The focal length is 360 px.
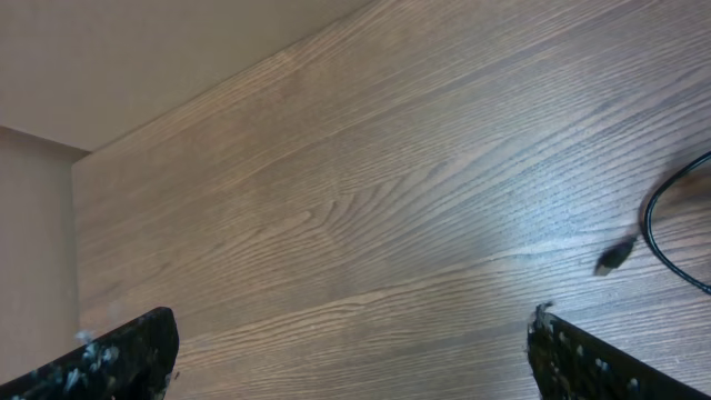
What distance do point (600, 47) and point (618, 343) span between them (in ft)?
1.010

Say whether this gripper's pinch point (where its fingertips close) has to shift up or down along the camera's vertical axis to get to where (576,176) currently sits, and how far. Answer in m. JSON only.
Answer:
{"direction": "up", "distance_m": 0.060}

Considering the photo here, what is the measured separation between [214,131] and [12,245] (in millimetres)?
376

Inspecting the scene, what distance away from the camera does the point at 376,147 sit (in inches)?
18.30

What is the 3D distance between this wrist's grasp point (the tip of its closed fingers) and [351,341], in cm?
36.3

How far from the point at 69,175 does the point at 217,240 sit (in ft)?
1.284

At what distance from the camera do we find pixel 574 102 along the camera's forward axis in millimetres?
388

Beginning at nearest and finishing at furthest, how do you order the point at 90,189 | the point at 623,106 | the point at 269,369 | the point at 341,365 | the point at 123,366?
1. the point at 123,366
2. the point at 623,106
3. the point at 341,365
4. the point at 269,369
5. the point at 90,189

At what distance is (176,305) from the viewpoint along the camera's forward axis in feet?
1.766

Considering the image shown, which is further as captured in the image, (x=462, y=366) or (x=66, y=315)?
(x=66, y=315)

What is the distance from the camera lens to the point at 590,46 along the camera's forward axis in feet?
1.289

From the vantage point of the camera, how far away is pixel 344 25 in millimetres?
515

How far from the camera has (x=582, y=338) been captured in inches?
2.97

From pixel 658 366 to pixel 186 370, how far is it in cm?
56.0

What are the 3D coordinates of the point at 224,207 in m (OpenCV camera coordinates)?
(-0.197, 0.009, 0.537)

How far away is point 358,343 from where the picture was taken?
16.89 inches

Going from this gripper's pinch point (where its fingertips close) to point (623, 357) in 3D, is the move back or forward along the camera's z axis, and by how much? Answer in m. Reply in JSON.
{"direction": "back", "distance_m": 0.027}

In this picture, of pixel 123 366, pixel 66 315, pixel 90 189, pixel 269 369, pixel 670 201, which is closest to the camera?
pixel 123 366

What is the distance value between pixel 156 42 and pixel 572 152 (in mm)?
537

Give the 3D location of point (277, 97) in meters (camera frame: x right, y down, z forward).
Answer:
(-0.120, -0.154, 0.537)

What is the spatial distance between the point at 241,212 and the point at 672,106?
52.3cm

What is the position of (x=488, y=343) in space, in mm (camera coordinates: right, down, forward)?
(138, 151, 379)

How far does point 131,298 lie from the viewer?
57.3 centimetres

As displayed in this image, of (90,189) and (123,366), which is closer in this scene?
(123,366)

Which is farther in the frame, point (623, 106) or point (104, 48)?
point (104, 48)

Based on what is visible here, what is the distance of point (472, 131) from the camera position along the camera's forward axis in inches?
16.67

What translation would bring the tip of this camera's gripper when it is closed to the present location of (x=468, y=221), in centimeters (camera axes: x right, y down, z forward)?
(12.6, -1.0, 31.2)
